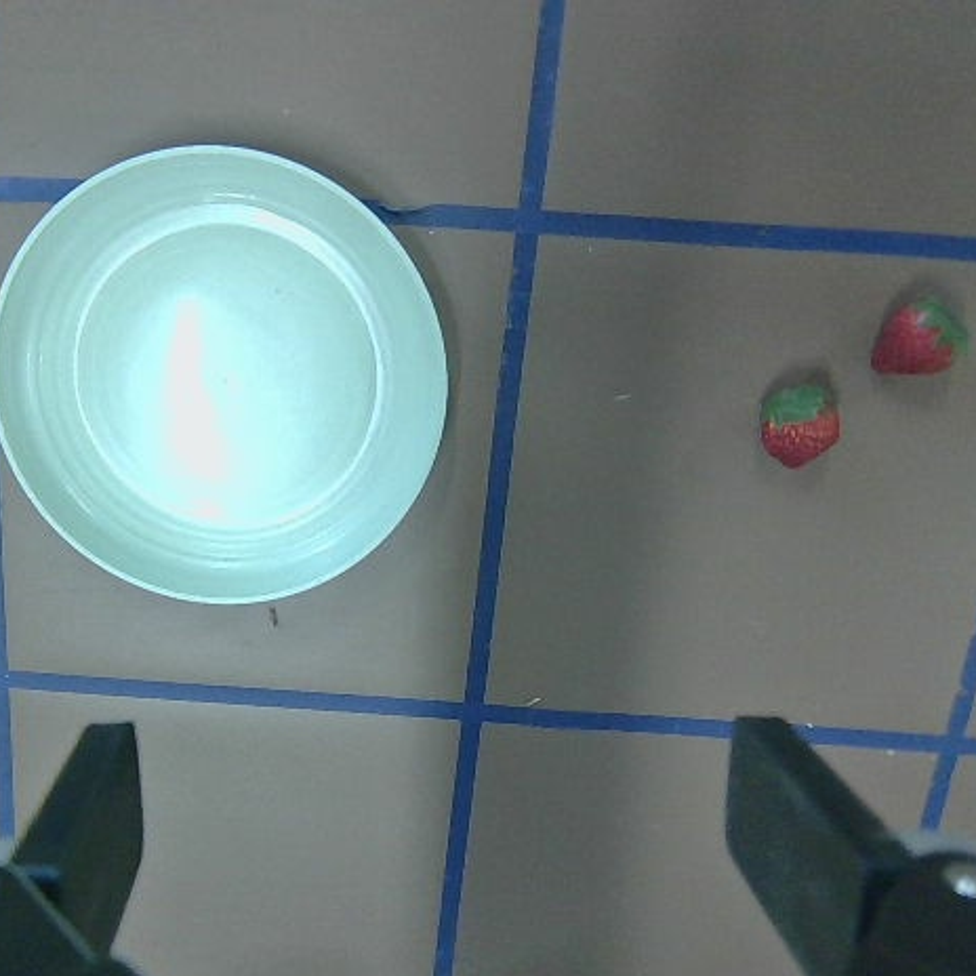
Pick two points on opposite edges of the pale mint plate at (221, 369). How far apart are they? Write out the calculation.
Real span: about 19.7 cm
Edges: (217, 148), (217, 602)
Span in pixels = 602 - 148 = 454 px
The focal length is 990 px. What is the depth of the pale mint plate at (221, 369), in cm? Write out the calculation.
Depth = focal length * real span / span in pixels = 990 * 19.7 / 454 = 43.0 cm
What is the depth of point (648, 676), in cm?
48.4
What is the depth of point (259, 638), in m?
0.486
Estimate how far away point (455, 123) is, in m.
0.410
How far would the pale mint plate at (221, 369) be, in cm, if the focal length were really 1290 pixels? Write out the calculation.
Depth = focal length * real span / span in pixels = 1290 * 19.7 / 454 = 56.0 cm
